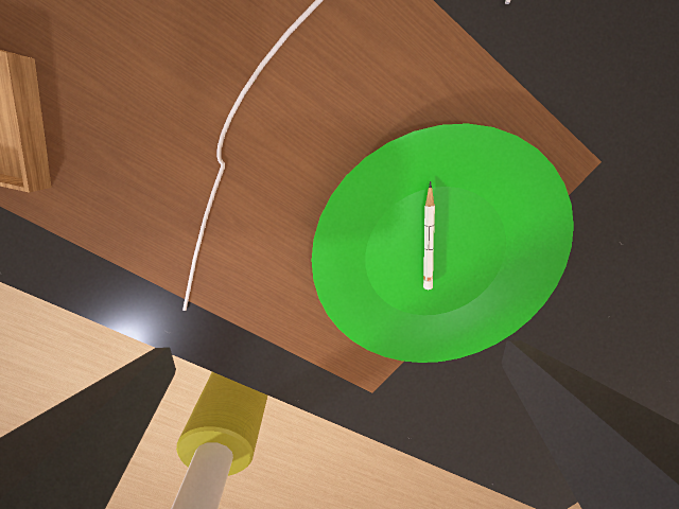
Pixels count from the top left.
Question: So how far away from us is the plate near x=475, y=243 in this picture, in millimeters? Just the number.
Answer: 265

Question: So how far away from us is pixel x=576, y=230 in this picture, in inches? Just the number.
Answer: 10.5

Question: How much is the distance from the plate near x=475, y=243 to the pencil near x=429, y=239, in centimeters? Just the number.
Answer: 4.8

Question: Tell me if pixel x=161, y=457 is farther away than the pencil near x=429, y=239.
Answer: yes

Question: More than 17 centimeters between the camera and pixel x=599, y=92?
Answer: yes

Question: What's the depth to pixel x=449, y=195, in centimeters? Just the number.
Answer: 24.8

